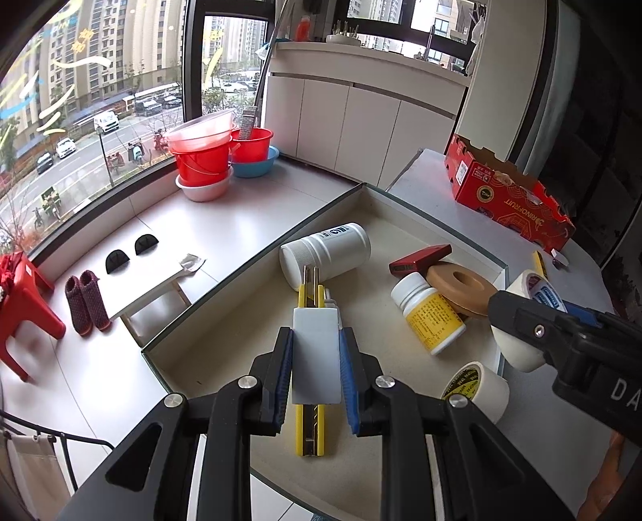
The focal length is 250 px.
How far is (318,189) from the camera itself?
135.9 cm

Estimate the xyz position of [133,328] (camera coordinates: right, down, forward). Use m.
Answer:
(-0.567, 0.171, 0.603)

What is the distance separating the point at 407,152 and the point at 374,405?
4.283ft

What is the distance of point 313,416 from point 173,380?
0.10 m

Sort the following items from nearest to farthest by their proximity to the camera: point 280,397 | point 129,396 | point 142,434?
1. point 142,434
2. point 280,397
3. point 129,396

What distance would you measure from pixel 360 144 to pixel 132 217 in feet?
4.31

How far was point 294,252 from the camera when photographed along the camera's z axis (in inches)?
6.92

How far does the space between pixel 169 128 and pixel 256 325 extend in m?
1.44

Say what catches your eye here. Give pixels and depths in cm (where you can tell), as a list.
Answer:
- shallow grey-rimmed tray [226,284]: 15.9 cm
- yellow-labelled bottle [431,315]: 16.1 cm
- yellow utility knife [307,429]: 12.1 cm
- stool [24,289]
- tape roll [475,384]
- flat white block [315,354]: 11.3 cm

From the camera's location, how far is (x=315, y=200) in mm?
1279

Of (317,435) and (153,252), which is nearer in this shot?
(317,435)

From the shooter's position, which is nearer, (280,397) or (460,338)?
(280,397)

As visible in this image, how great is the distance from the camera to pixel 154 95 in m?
0.83

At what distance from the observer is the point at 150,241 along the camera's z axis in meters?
0.67

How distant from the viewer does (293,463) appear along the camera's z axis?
0.12 metres

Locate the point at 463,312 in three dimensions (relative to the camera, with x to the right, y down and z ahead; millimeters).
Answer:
(118, 31, 170)

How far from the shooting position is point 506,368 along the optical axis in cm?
17.4

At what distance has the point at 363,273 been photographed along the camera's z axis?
22.3cm
